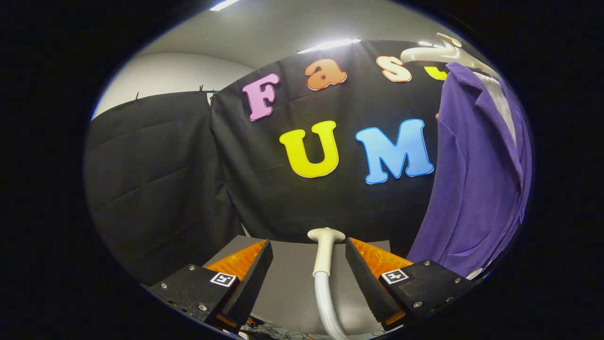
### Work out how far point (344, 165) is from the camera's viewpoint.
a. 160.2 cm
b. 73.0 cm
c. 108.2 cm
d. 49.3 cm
b.

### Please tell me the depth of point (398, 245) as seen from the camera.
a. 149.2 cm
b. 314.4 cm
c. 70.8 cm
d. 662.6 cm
c.

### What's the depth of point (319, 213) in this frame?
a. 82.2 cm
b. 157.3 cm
a.

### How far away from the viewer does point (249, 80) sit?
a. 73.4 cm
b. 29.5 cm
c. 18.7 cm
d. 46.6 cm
a.

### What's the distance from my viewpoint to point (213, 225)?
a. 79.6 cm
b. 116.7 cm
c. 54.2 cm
a.

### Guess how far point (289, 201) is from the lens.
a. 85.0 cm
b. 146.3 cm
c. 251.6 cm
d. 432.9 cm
a.

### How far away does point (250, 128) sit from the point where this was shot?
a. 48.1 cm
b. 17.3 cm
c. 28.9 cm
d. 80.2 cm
d.

